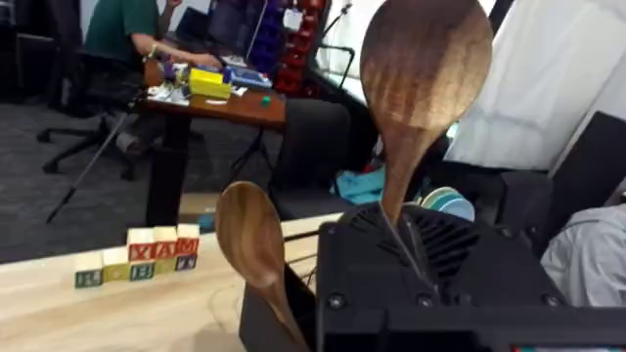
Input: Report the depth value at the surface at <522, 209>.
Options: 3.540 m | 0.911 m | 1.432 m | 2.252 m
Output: 1.432 m
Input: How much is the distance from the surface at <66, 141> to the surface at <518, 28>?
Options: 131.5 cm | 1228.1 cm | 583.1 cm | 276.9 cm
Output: 276.9 cm
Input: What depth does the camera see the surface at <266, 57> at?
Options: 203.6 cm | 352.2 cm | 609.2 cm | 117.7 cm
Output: 352.2 cm
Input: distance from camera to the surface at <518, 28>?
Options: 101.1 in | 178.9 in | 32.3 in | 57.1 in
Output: 57.1 in
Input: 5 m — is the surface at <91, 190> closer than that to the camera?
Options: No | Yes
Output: Yes
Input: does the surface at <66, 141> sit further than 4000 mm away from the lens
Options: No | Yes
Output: No
